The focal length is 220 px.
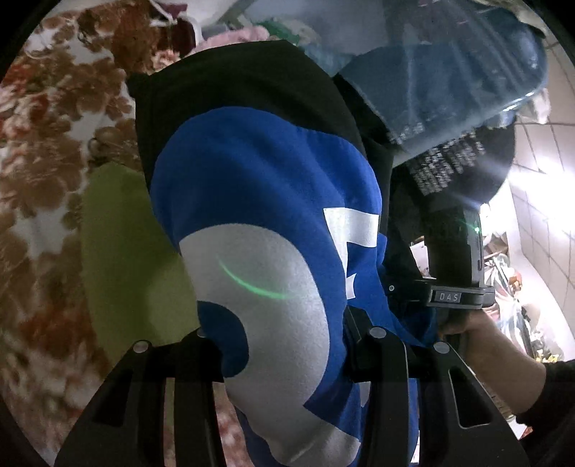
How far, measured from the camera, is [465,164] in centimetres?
46.7

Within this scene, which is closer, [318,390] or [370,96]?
[318,390]

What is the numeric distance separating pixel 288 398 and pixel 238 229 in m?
0.063

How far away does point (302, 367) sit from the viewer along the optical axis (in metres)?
0.067

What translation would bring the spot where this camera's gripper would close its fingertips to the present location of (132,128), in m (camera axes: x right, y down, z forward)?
(-0.341, -0.268, 0.210)

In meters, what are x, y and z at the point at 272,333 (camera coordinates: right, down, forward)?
(-0.006, 0.033, 0.069)

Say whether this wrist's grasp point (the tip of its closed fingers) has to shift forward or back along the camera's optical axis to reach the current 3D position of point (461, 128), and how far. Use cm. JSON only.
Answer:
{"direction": "forward", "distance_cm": 25.7}

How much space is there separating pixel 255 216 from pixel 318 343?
0.161 feet

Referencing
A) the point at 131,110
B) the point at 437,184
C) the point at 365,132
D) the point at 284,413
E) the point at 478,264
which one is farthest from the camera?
the point at 365,132

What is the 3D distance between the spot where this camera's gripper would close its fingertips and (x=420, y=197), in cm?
59.4

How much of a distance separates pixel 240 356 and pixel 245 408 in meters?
0.025

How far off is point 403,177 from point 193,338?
0.667 meters

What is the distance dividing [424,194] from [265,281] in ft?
2.102

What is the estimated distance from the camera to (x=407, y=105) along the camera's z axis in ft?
1.401

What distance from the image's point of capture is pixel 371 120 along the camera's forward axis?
0.554 m

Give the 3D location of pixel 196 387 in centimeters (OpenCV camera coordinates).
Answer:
(-3.0, 4.8, 5.4)

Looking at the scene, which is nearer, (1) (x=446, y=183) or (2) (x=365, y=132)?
(1) (x=446, y=183)

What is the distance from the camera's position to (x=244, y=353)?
0.069 metres

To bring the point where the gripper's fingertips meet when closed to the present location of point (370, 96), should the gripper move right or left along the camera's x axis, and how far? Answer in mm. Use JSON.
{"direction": "right", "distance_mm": 205}

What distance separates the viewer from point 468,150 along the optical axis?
453 millimetres

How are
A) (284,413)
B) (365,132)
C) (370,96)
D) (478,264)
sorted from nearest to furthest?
(284,413) → (478,264) → (370,96) → (365,132)

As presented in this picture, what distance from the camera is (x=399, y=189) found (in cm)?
59.4

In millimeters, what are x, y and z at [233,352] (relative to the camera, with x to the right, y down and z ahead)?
(-21, 42, 70)

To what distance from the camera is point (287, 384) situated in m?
0.065

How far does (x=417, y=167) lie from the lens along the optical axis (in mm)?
555

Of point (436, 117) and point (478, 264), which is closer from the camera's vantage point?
point (478, 264)
